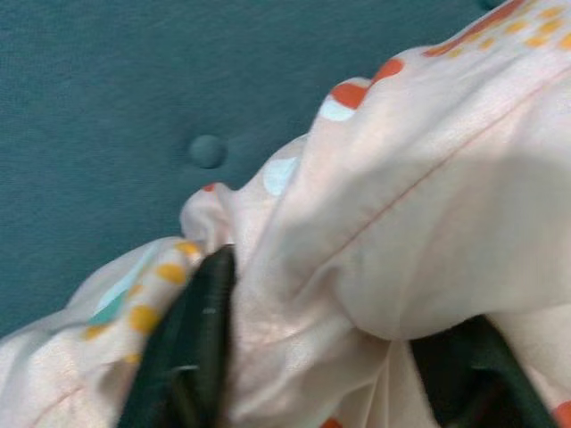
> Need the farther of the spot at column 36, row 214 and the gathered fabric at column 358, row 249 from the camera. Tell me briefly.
The more distant is the spot at column 36, row 214.
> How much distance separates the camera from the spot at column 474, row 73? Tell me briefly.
Approximately 82 mm.
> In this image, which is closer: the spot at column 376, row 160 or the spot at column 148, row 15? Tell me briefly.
The spot at column 376, row 160.
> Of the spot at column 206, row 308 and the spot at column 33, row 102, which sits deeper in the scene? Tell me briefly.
The spot at column 33, row 102 is further away.
